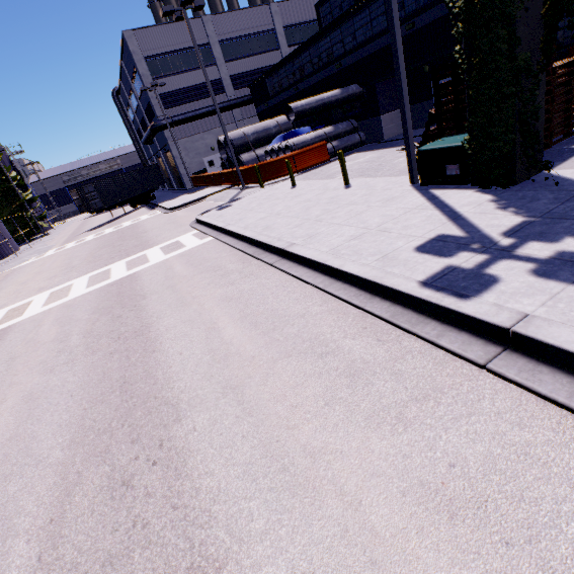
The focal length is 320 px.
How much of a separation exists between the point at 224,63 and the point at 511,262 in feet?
129

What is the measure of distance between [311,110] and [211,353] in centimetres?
1959

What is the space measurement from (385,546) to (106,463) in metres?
3.04

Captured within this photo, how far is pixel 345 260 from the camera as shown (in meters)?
5.91

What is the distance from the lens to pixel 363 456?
2864 mm

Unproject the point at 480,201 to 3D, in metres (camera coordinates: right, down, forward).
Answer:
(3.88, -1.72, 6.61)

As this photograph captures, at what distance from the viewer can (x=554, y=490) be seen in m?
2.28

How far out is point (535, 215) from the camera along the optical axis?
5.39 metres

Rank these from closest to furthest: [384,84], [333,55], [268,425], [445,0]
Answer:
[268,425] < [445,0] < [384,84] < [333,55]

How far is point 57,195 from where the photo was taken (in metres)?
68.0

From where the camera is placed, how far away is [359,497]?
2.57 meters

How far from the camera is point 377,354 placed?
12.9 feet

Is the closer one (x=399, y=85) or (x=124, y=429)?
(x=124, y=429)

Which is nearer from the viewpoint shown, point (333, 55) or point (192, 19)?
point (333, 55)

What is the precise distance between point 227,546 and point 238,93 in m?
41.2

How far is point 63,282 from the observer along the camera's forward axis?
12.6m

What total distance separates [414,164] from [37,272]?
60.6 feet

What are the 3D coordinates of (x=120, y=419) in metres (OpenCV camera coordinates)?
(-2.19, 1.74, 4.22)

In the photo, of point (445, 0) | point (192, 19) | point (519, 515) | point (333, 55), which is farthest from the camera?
point (192, 19)

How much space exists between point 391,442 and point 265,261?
5.49 meters

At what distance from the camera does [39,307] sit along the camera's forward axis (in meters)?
10.4

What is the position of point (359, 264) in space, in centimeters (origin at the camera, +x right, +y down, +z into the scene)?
(124, -39, 559)
